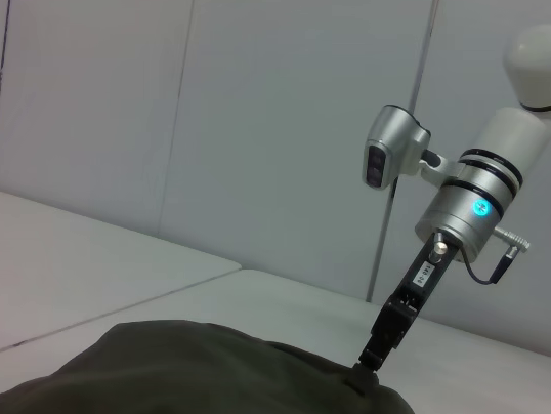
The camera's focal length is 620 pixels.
Find the difference in distance from the camera, the spot at pixel (x=26, y=106) versus the spot at pixel (x=389, y=38).
10.4 in
Find the difference in distance from the camera, the spot at pixel (x=237, y=255) versus the spot at pixel (x=422, y=107).
5.2 in
Find the depth of the spot at pixel (x=388, y=270).
35.9 in
I'm checking: the spot at pixel (x=503, y=336) further than 20 in from the camera?
yes
Tell me how far into the scene the spot at pixel (x=358, y=292) sits, measured from the camera.
36.6 in
Quick check: how far is the spot at pixel (x=388, y=270) from the spot at pixel (x=503, y=336)?
6.9 in
distance the spot at pixel (x=389, y=38) and the spot at pixel (x=26, y=106)
26.5 in
Find the distance between the spot at pixel (x=358, y=292) and the spot at pixel (x=422, y=107).
11.1 in
